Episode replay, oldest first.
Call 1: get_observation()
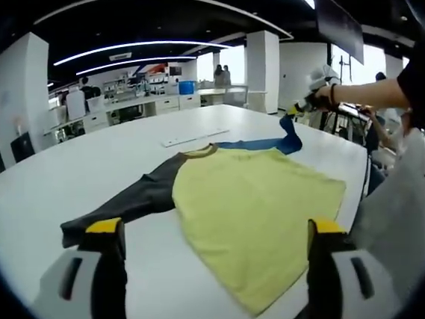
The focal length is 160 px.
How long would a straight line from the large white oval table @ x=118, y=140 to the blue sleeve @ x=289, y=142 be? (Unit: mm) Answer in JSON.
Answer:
{"estimate_mm": 737}
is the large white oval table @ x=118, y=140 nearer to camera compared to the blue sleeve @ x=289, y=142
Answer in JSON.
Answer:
{"estimate": false}
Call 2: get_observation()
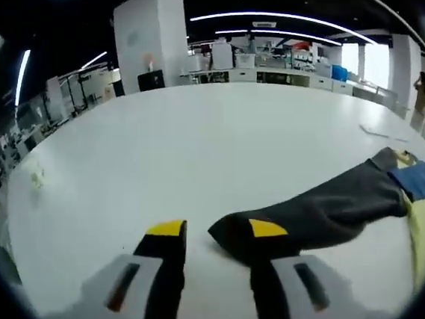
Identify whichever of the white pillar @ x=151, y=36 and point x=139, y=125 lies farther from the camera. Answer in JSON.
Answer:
{"estimate": "white pillar @ x=151, y=36"}
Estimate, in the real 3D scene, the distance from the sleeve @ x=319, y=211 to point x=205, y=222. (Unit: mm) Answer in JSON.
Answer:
{"estimate_mm": 129}
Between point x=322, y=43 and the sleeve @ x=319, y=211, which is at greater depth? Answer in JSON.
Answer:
{"estimate": "point x=322, y=43"}
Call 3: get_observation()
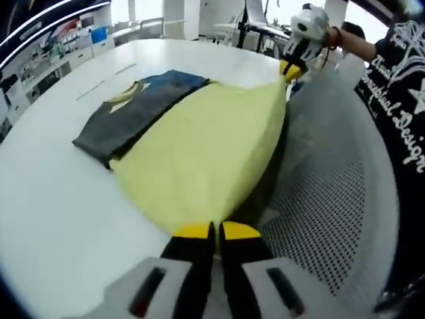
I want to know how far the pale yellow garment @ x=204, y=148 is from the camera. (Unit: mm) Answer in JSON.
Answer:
{"estimate_mm": 210}
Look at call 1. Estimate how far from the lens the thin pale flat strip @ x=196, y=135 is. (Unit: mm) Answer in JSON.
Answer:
{"estimate_mm": 647}
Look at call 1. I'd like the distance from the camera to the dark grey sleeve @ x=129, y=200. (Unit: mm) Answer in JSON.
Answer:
{"estimate_mm": 293}
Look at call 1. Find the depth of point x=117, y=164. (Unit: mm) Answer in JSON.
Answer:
{"estimate_mm": 448}
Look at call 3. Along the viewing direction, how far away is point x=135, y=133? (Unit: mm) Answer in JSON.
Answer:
{"estimate_mm": 263}
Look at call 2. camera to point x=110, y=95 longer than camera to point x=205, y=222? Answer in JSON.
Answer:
{"estimate": true}
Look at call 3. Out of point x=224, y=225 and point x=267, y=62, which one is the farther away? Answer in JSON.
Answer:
{"estimate": "point x=267, y=62"}
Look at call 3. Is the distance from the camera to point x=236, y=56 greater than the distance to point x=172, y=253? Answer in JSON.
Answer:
{"estimate": true}
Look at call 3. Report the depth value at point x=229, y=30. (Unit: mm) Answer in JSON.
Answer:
{"estimate_mm": 1758}
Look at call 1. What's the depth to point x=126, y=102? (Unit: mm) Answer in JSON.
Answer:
{"estimate_mm": 2335}
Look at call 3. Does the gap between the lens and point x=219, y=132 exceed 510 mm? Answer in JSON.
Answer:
{"estimate": false}
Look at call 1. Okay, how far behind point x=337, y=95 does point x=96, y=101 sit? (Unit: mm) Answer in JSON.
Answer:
{"estimate_mm": 1458}
